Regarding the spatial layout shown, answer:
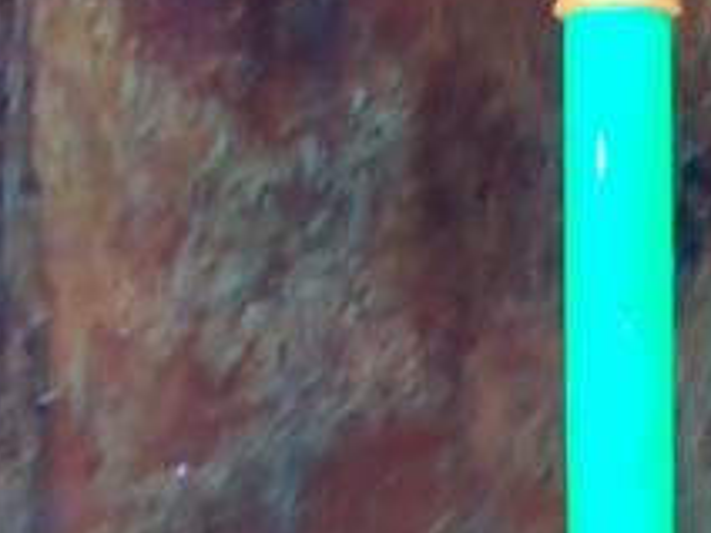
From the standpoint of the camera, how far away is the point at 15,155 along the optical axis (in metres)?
0.385

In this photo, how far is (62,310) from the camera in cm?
38.3

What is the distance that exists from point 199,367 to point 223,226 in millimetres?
34

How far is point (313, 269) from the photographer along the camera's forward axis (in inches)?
14.60

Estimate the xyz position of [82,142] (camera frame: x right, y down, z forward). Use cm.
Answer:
(-6.4, -2.9, 38.2)

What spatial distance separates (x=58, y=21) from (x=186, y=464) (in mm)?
110

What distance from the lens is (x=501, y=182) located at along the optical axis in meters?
0.361

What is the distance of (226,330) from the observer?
375 mm

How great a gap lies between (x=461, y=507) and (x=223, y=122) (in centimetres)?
10.8

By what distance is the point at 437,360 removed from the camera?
36.5cm

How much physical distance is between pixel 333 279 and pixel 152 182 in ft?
0.161

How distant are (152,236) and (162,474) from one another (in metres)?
0.057

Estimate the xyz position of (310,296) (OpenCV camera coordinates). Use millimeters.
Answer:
(-11, 7, 371)

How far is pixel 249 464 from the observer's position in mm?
373

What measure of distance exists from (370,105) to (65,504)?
0.121 metres

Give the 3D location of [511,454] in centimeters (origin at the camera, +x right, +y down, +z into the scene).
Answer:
(3.7, 4.5, 36.0)

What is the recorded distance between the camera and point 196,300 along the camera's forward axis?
37.6 centimetres

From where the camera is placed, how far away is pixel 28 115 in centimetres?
38.4
